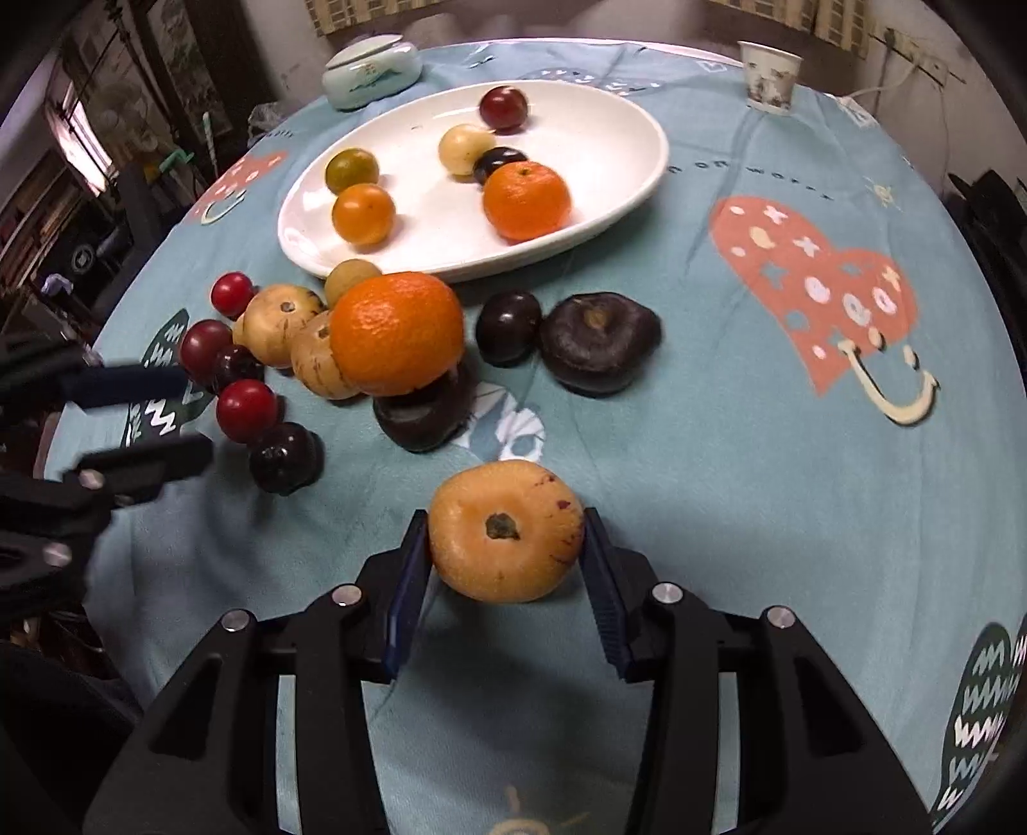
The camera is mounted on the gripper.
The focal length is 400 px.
Estimate the distance that separates the white plate at [590, 134] and the orange at [397, 329]. Give it in cm. Tell me briefly. -> Estimated: 22.9 cm.
For a 1 cm opening, is the dark fruit at [511, 317] narrow enough? Write 1 for yes and 0 for no. -> 0
I need the actual distance from the dark fruit at [511, 317] to the tan fruit at [280, 311], not the on-screen one. Give it in cm. Tell me briefly. -> About 11.4 cm, straight-line.
